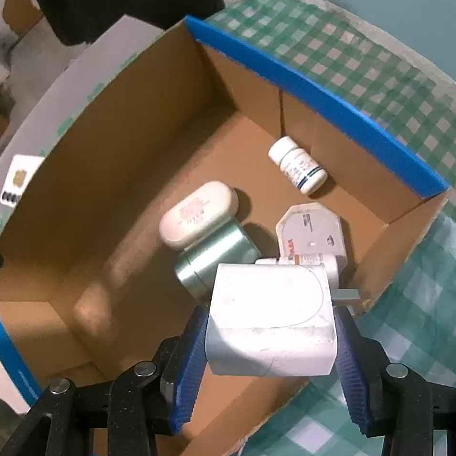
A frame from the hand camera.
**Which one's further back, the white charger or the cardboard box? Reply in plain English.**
For the white charger versus the cardboard box, the deeper object is the cardboard box.

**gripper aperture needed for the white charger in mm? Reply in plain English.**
The breadth of the white charger is about 50 millimetres.

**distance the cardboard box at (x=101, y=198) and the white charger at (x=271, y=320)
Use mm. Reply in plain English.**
The estimated distance from the white charger to the cardboard box is 227 millimetres.

